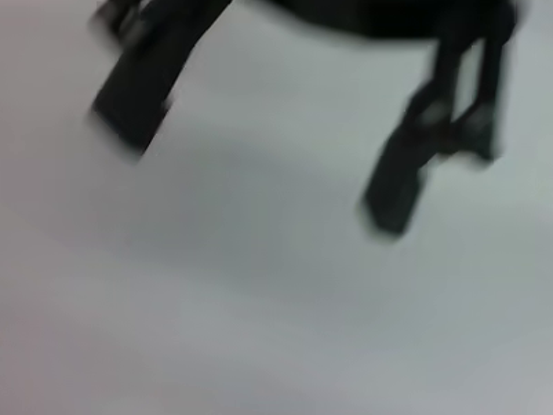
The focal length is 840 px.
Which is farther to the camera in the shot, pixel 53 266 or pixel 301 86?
pixel 301 86

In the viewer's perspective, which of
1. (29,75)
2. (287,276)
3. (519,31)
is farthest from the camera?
(519,31)

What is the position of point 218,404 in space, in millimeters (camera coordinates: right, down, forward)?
(-21, 71, 304)

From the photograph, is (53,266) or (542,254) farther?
(542,254)

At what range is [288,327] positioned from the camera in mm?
331

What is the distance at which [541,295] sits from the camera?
14.36 inches

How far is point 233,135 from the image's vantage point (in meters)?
0.396

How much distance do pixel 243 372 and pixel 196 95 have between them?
0.503 ft

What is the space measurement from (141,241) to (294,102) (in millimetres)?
118

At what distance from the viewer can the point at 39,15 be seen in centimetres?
42.9

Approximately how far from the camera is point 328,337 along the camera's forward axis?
0.331 m

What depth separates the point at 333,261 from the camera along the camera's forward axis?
0.357 metres

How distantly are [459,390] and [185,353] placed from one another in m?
0.107

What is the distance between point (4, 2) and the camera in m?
0.432

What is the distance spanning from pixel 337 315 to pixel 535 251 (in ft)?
0.350

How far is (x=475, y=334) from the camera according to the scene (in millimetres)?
344

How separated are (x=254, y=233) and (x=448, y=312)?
0.089 metres

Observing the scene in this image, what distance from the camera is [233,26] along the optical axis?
451 mm

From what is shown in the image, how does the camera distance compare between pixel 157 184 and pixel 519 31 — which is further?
pixel 519 31

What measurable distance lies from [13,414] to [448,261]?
0.187 metres

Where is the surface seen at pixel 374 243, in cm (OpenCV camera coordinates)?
(4.3, 1.6, 36.7)

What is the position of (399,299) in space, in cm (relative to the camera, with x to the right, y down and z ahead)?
(5.1, 3.9, 34.9)

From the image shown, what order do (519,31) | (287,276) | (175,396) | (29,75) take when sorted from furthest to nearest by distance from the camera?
1. (519,31)
2. (29,75)
3. (287,276)
4. (175,396)
